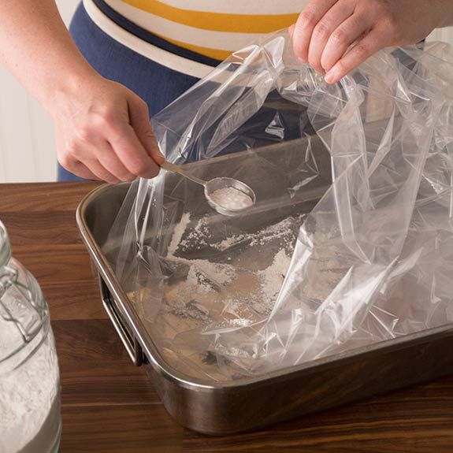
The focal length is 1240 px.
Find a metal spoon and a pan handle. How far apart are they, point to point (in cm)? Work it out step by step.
Metal spoon: pixel (215, 187), depth ≈ 112.3 cm
Pan handle: pixel (120, 328), depth ≈ 99.4 cm
Gap across the image ≈ 13.8 cm
Depth gap = 112.3 − 99.4 = 12.9 cm
Distance = √(gap across the image² + depth gap²) = √(13.8² + 12.9²) = 18.9 cm
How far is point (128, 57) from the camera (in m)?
1.280
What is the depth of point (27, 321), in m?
0.853
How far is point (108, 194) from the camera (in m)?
1.090
